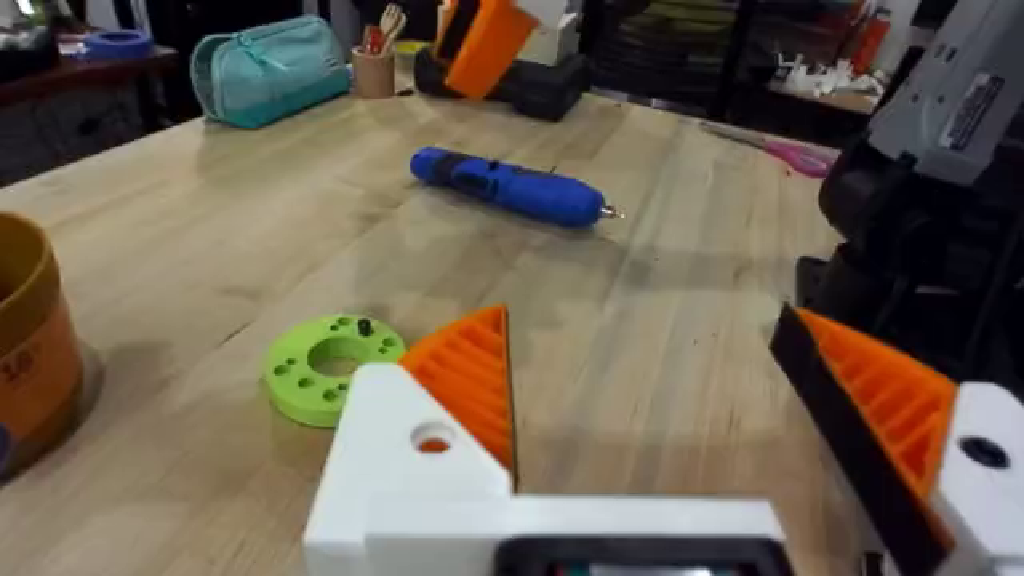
Input: Could a parallel gripper set to 80 mm close around the blue screwdriver? True or false?
Output: true
Input: What is the real-world size of the blue screwdriver at its longest? Use a full sentence.
Output: At full length, the blue screwdriver measures close to 222 mm.
Input: Depth estimate for the blue screwdriver, please. Use a full sentence.
Output: In this image, the depth of the blue screwdriver is roughly 578 mm.
Input: What's the camera depth reading for the teal pouch? Use a full sentence.
Output: Seen from the camera, the teal pouch lies at a depth of 692 mm.
